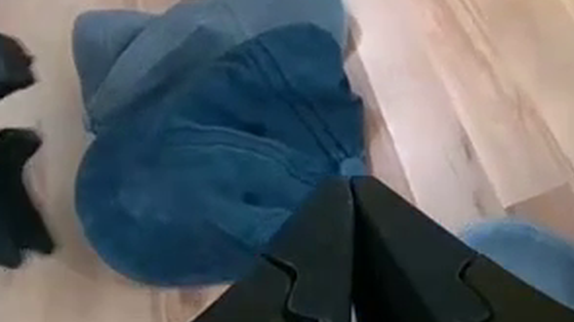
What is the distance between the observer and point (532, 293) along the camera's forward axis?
67mm

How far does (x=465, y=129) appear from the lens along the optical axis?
0.390 meters

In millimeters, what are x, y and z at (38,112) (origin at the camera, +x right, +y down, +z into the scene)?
(-223, -45, 571)

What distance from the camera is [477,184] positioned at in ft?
1.217

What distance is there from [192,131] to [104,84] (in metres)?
0.136

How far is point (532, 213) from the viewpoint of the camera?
35.0 centimetres

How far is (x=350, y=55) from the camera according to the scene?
0.455 metres

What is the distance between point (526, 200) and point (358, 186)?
28.1 centimetres

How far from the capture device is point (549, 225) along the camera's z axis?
0.343 m

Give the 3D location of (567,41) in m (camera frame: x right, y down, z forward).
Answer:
(0.175, -0.074, 0.388)

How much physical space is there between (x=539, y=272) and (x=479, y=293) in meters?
0.269

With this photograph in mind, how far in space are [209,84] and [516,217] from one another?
19.5cm

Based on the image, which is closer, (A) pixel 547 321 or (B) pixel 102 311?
(A) pixel 547 321

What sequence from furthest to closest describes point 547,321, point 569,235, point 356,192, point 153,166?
point 153,166, point 569,235, point 356,192, point 547,321

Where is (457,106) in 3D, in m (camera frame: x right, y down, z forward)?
(0.108, -0.035, 0.399)

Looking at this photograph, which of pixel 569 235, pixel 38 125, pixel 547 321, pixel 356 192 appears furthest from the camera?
pixel 38 125

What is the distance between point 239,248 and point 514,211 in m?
0.156

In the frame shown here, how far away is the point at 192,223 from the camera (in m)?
0.379

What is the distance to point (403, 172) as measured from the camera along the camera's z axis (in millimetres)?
394

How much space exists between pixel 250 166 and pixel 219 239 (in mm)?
45

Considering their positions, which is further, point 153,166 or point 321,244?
point 153,166

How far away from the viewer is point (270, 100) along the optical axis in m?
0.397

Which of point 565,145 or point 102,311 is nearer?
point 565,145
